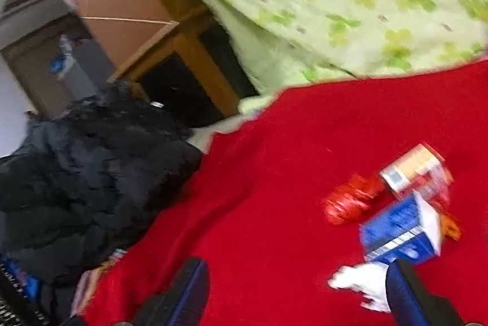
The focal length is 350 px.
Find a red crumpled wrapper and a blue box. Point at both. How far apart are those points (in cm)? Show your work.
Red crumpled wrapper: at (348, 201), depth ≈ 50.5 cm
Blue box: at (401, 232), depth ≈ 37.5 cm
Gap across the image ≈ 4.8 cm
Depth gap = 50.5 - 37.5 = 13.0 cm
Distance = sqrt(gap across the image^2 + depth gap^2) = sqrt(4.8^2 + 13.0^2) = 13.9 cm
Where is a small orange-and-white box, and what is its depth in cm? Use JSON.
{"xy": [415, 171], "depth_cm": 45.6}
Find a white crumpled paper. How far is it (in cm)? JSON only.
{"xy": [362, 281], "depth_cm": 37.0}
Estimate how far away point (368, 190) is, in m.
0.493
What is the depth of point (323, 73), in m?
1.068
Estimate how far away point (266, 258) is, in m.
0.564
